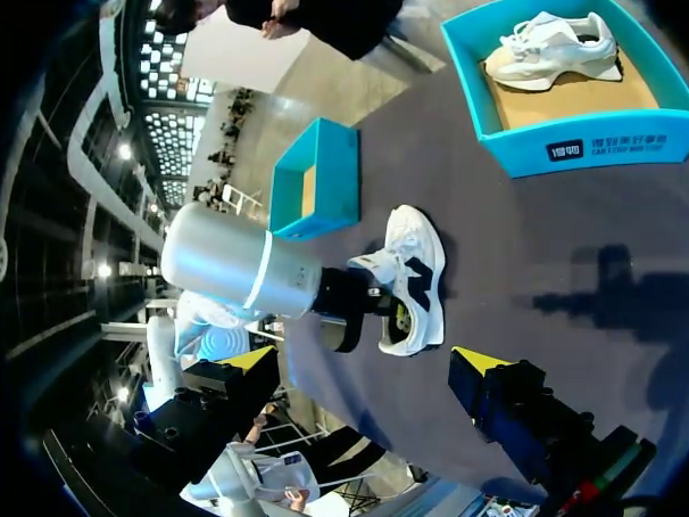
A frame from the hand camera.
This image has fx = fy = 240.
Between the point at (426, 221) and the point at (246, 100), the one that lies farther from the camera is the point at (246, 100).
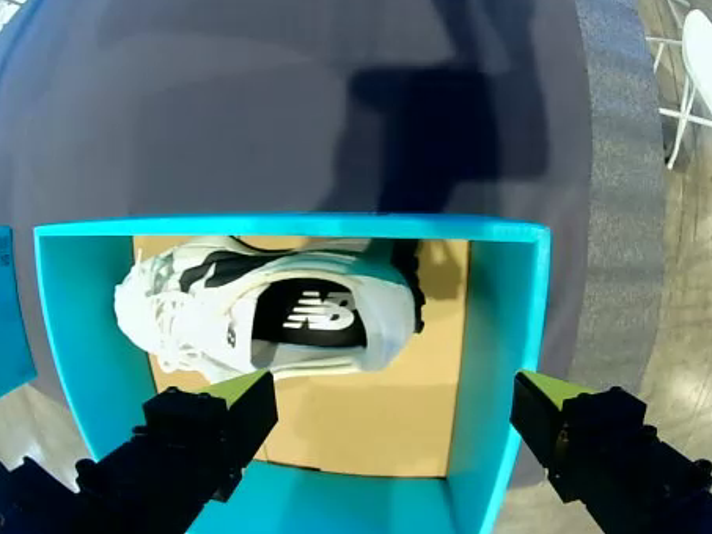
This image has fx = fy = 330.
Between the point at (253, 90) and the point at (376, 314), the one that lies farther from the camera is the point at (253, 90).
